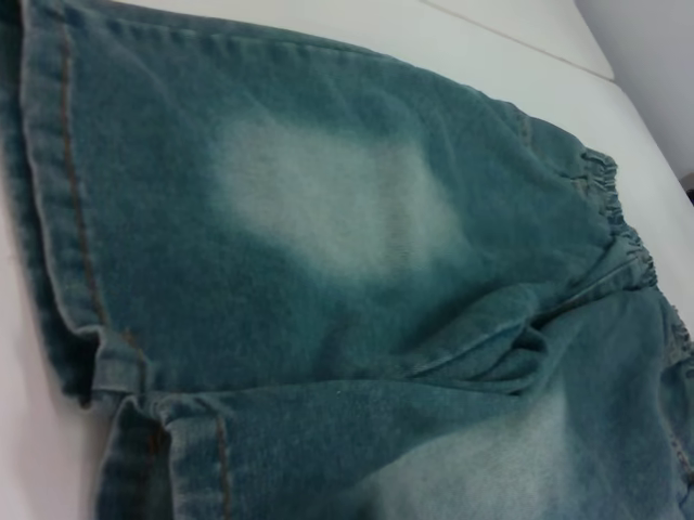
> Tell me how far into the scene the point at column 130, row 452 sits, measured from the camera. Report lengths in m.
0.202
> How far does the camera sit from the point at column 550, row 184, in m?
0.505
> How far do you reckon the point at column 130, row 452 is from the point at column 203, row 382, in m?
0.041
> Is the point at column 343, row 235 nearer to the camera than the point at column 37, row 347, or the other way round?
point at column 37, row 347
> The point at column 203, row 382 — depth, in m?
0.237
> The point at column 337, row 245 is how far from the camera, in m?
0.323
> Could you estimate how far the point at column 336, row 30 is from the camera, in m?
0.432
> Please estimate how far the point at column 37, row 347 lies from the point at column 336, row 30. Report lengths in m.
0.300
